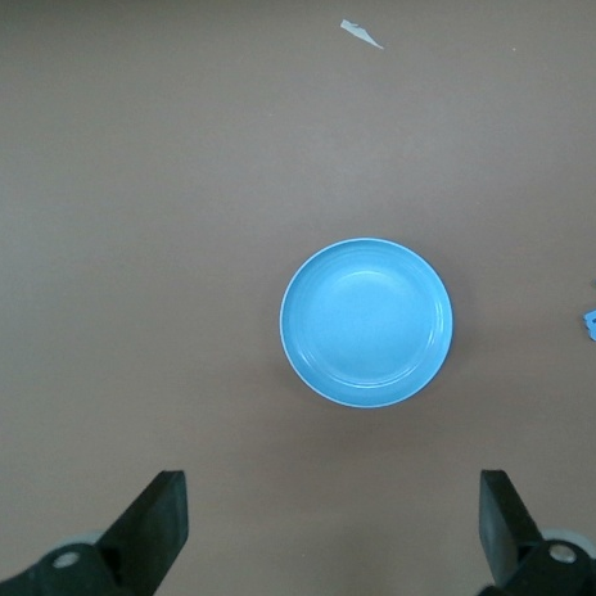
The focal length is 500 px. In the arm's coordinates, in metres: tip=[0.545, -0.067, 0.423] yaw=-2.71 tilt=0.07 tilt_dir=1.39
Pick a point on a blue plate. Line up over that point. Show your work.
Blue plate: at (366, 316)
Going straight down, the gripper lands at: (371, 294)
Gap right in the image ≈ -0.007 m
Gap up in the image ≈ -0.027 m
Image right, in the arm's axes = (cos(yaw), sin(yaw)) = (cos(-2.71), sin(-2.71)) = (-0.908, -0.418)
Image up, in the arm's axes = (-sin(yaw), cos(yaw)) = (0.418, -0.908)
Move = gap right × image right + gap up × image up = -0.007 × (-0.908, -0.418) + (-0.027) × (0.418, -0.908) = (-0.005, 0.027) m
Goal = tip + move = (0.545, -0.067) + (-0.005, 0.027) = (0.540, -0.040) m
Distance to move = √((-0.005)² + 0.027²) = 0.027 m
Already lined up (within 0.02 m)? 0.027 ≥ 0.02, so no
